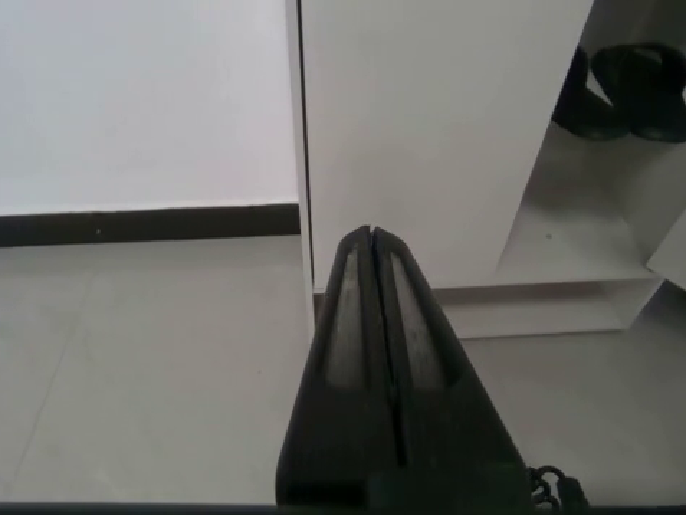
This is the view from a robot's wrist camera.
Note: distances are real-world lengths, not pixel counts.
Say how far point 384,194 is from point 462,314. A rough figure will do.
268 mm
quick q: point 554,160 farther from cam than point 361,125? Return a boolean.
true
Which is closest to the camera between point 168,423 and point 384,194?
point 384,194
Check whether the distance from the camera to point 226,114 is below 900 mm. Return a boolean.
true
